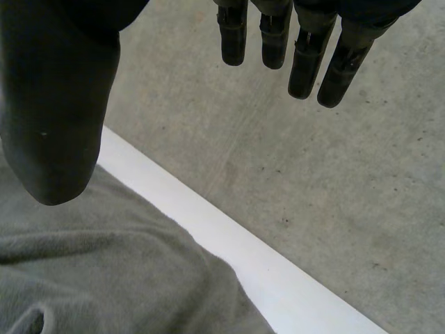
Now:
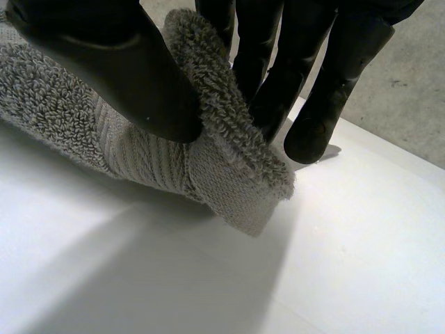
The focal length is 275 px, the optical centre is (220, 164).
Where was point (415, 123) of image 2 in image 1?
[397, 308]
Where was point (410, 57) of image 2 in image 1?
[388, 246]
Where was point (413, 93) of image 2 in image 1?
[393, 279]
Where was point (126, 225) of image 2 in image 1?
out of view
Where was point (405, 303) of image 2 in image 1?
out of view
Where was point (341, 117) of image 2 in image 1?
[325, 287]
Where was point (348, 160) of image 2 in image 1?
out of view
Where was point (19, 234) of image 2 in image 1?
out of view
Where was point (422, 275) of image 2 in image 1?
out of view
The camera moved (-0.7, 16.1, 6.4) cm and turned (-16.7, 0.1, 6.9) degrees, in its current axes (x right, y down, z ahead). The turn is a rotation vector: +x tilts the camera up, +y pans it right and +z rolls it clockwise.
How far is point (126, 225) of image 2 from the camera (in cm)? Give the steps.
In image 1: out of view, so can't triangulate
Depth ≈ 14.5 cm
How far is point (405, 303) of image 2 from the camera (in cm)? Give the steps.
In image 1: out of view, so can't triangulate
Depth ≈ 17.4 cm
